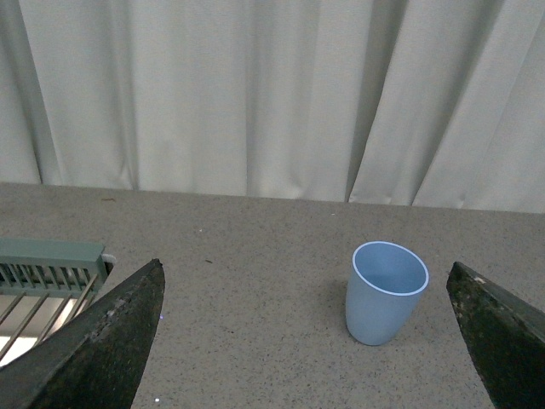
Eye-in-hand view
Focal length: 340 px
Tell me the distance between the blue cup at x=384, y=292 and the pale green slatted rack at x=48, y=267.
Straight line: 44.9 cm.
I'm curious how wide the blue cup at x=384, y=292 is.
Around 7.4 cm, I'd say.
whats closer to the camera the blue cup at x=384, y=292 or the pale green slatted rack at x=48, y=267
The blue cup, it seems.
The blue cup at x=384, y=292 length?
It measures roughly 11.8 cm.
